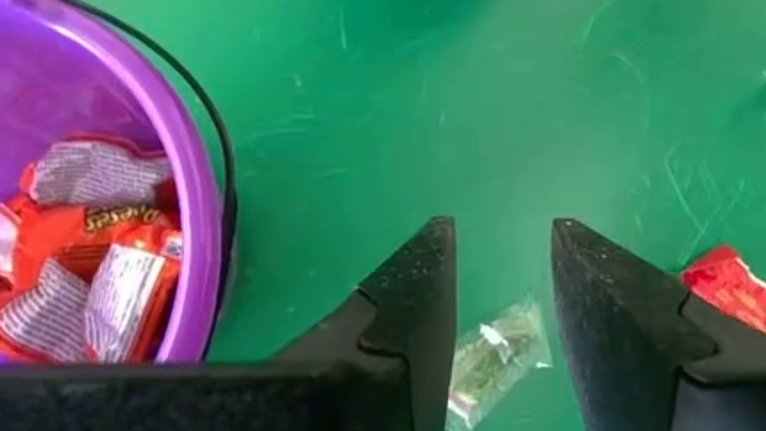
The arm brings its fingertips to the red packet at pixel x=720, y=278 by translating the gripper 127mm right, 113mm down and 160mm forward.
